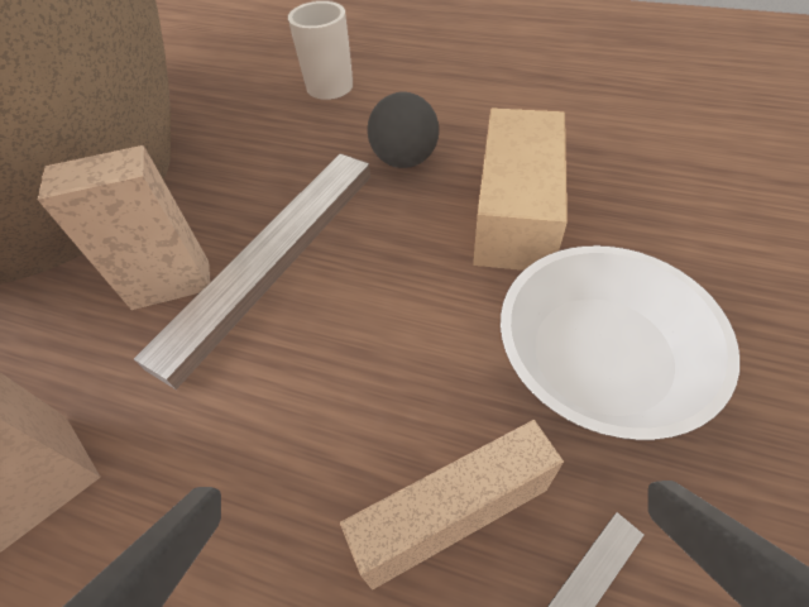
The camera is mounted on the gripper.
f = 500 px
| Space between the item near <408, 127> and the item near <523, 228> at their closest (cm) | 2.7 cm |
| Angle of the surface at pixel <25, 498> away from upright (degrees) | 0° |
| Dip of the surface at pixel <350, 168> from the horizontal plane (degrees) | 0° |
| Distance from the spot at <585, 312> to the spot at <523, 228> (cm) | 4.6 cm |
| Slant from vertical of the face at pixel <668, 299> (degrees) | 35° |
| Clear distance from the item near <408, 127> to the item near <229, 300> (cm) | 0.6 cm |
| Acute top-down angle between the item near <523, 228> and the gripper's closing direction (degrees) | 79° |
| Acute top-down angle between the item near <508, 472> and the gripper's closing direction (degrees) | 26° |
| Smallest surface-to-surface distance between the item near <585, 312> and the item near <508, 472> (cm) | 1.2 cm |
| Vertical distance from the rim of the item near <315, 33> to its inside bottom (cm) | 4.1 cm |
